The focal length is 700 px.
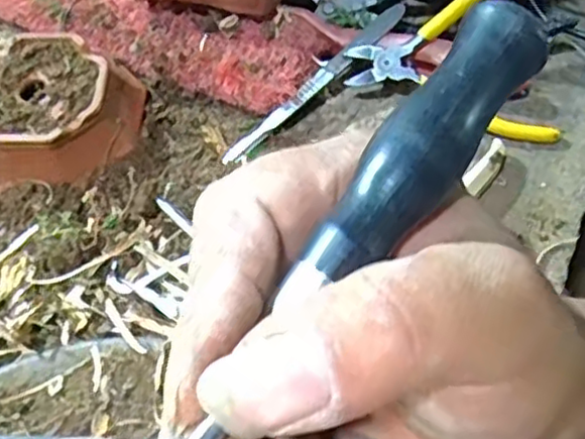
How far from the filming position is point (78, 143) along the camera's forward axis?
39.8 centimetres

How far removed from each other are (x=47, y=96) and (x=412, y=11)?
23.5 cm

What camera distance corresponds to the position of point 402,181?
152mm

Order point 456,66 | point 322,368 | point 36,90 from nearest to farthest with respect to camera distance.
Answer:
point 322,368
point 456,66
point 36,90

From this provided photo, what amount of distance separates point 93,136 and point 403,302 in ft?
1.00

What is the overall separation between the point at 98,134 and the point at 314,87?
0.12 metres

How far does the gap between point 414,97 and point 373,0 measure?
29.3cm

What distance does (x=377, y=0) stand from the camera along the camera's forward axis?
438mm

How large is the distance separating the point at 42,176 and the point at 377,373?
1.048 ft

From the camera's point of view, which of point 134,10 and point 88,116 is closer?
point 88,116

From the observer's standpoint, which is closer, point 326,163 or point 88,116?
point 326,163

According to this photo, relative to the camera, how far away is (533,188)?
37.6cm

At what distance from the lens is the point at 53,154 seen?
1.304 feet

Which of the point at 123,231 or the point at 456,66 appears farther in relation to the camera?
the point at 123,231

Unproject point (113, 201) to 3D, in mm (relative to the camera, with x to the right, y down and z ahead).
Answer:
(-97, -11, 397)

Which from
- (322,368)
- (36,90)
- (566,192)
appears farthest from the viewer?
(36,90)

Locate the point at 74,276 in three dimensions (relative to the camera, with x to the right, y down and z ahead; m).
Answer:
(-0.108, 0.027, 0.368)

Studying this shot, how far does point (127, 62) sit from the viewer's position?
1.466 feet

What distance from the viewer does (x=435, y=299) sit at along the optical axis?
5.27 inches

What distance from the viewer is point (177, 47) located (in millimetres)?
427

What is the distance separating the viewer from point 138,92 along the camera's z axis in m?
0.44

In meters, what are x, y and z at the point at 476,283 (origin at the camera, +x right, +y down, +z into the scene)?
(0.037, 0.013, 0.140)
